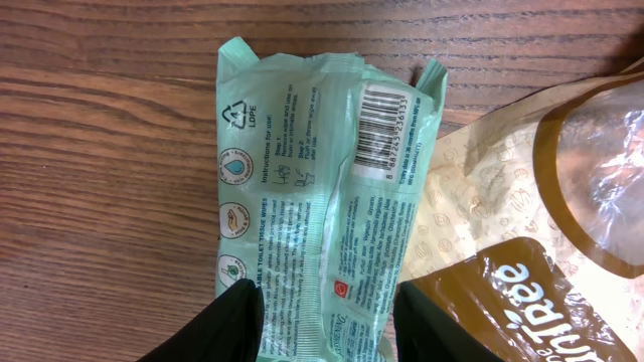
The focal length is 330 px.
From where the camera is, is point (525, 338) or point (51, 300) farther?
point (51, 300)

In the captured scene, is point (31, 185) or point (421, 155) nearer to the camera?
point (421, 155)

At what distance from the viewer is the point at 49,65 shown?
0.428 ft

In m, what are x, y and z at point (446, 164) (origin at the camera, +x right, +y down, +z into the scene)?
(0.045, -0.006, 0.120)

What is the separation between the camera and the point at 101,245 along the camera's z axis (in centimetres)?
15.1

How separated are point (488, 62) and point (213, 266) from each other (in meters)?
0.14

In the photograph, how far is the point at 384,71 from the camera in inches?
4.80

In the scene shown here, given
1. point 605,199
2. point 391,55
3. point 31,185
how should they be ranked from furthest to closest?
1. point 31,185
2. point 391,55
3. point 605,199

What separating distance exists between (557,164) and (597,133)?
1.3 centimetres

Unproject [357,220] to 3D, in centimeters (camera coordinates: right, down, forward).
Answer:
(1.2, 1.3, 11.2)

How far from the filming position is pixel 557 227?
101 mm

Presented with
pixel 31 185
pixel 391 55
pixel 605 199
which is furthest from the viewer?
pixel 31 185

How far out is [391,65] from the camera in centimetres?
12.1

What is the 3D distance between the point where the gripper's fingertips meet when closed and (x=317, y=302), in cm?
2.9

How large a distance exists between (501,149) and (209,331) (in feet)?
0.34

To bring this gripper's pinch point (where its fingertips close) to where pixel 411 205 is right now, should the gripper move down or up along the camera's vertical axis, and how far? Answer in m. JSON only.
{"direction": "up", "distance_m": 0.026}

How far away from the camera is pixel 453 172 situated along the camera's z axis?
0.12 metres

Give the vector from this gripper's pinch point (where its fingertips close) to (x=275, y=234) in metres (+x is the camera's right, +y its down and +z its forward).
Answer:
(-0.016, -0.015, 0.020)

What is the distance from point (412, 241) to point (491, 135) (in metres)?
0.05

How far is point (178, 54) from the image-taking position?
126 mm

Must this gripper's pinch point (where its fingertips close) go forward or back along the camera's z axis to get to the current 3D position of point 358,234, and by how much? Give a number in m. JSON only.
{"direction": "forward", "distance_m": 0.018}

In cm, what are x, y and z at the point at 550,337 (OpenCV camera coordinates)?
(7.8, 5.3, 11.0)

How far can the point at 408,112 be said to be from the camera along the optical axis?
0.341 ft

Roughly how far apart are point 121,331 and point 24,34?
13.9cm

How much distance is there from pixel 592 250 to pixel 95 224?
19.3 cm

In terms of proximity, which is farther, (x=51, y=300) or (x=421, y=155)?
(x=51, y=300)

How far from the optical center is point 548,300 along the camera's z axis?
0.347 feet
